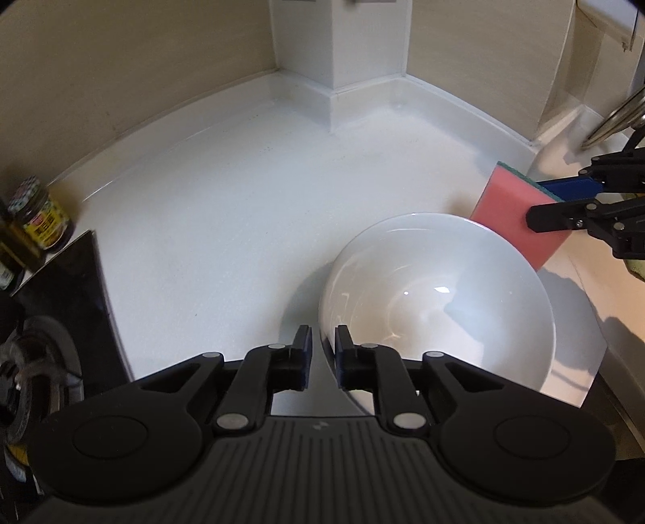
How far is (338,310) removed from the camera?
0.583 feet

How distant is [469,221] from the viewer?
0.629 ft

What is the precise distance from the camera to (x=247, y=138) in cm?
39.7

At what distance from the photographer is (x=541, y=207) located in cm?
15.6

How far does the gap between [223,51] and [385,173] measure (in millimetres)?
305

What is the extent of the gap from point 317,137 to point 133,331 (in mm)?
330

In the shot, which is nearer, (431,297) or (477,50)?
(431,297)

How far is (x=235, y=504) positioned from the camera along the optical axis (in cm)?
3.8

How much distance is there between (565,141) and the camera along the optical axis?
16.34 inches

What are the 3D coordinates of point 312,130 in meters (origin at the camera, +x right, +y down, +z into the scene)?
(-0.016, -0.190, 0.402)

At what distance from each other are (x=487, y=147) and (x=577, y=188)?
0.23 meters

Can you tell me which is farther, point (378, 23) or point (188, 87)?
point (188, 87)

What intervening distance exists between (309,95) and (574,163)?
18.96 inches

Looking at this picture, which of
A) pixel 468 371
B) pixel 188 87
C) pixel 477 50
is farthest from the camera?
pixel 188 87

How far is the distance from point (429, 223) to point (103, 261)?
1.119 ft

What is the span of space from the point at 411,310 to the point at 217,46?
0.43 m

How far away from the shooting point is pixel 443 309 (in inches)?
8.46

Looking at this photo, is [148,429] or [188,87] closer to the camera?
[148,429]

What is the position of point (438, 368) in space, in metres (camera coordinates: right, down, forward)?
(0.035, 0.032, 0.083)

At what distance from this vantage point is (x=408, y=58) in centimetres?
38.0

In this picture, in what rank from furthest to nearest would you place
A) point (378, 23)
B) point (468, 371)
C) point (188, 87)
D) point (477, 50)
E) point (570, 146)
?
point (570, 146) > point (188, 87) > point (378, 23) > point (477, 50) > point (468, 371)

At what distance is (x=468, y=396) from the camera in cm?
6.5

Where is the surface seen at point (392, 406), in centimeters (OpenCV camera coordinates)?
(1.6, 3.4, 6.5)
